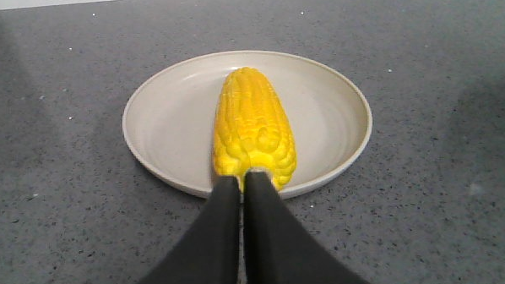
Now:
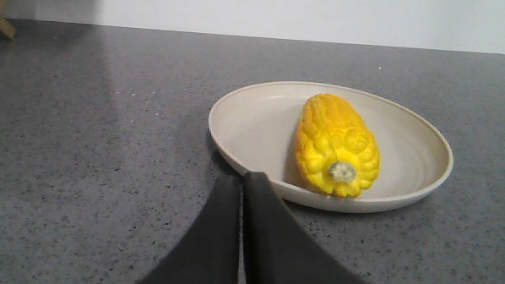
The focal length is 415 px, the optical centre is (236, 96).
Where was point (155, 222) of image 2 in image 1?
[78, 256]
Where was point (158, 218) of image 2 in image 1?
[80, 250]
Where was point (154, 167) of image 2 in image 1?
[72, 187]
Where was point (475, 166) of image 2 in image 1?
[397, 114]
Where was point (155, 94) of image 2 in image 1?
[66, 91]
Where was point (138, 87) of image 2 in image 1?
[46, 86]
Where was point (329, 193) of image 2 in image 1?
hidden
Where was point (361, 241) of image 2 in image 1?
hidden
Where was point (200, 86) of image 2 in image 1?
[116, 71]
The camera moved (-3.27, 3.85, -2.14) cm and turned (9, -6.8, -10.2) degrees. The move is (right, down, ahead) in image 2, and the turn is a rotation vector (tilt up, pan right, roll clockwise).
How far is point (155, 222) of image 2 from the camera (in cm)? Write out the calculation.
Same point in image 1: (78, 256)
Lens distortion: small
Without the rotation = (78, 256) rotated by (-9, 6.8, 10.2) degrees = (91, 299)
Parallax in y = 299 - 222 = 77 px
Pixels from centre = 299 - 96 = 203 px
Depth = (focal length * move down - pixels from centre * move ahead) / parallax = (415 * 3.85 - 203 * (-2.14)) / 77 = (1597.75 - (-434.42)) / 77 = 2032.17 / 77 = 26.4 cm
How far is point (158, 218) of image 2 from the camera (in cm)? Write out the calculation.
Same point in image 1: (80, 250)
Lens distortion: small
Without the rotation = (80, 250) rotated by (-9, 6.8, 10.2) degrees = (95, 293)
Parallax in y = 293 - 218 = 75 px
Pixels from centre = 293 - 96 = 197 px
Depth = (focal length * move down - pixels from centre * move ahead) / parallax = (415 * 3.85 - 197 * (-2.14)) / 75 = (1597.75 - (-421.58)) / 75 = 2019.33 / 75 = 26.9 cm
